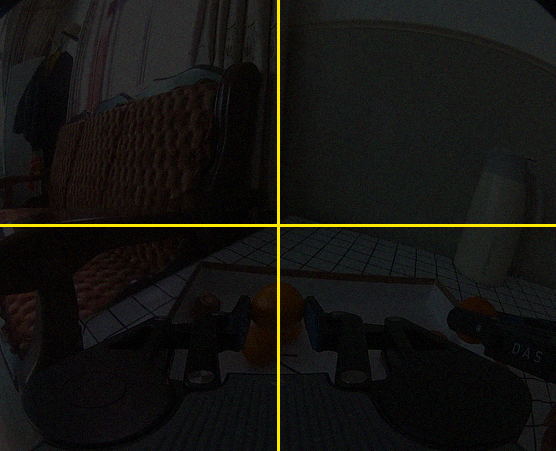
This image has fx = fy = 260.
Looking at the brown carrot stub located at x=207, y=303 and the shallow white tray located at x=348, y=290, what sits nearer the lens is the brown carrot stub.
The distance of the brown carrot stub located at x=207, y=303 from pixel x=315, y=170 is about 49.1 cm.
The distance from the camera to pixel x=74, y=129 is 99.9 cm.
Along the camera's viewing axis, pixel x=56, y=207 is 108.2 cm out.
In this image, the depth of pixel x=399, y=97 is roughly 49.4 cm.
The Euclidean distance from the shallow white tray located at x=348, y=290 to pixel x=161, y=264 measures 48.9 cm.
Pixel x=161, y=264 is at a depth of 62.0 cm.
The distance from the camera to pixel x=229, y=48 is 57.0 cm.
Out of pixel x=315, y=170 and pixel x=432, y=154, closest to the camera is pixel x=432, y=154.
